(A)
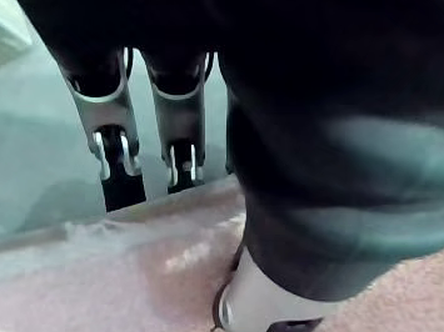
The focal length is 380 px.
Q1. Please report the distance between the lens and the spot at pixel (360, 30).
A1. 4.6 cm

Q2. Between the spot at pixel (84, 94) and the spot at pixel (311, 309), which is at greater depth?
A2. The spot at pixel (84, 94)

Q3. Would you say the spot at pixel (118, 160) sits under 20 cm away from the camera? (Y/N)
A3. Y

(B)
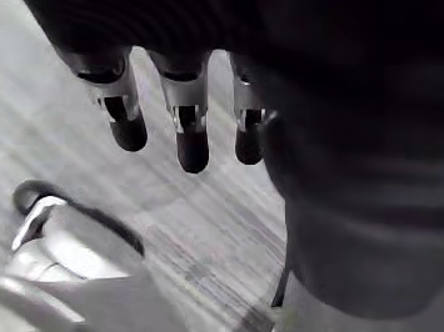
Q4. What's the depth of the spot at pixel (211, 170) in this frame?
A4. 60.6 cm

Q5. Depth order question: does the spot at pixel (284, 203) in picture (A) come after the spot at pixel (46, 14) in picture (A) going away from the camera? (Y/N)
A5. N

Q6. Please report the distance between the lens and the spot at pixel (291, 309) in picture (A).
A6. 7.1 cm

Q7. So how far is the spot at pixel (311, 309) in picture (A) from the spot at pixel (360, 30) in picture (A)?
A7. 5.0 cm

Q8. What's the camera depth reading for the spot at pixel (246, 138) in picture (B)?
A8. 18.0 cm

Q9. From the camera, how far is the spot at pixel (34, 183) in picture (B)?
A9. 53.6 cm

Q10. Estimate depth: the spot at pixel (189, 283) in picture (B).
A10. 57.9 cm

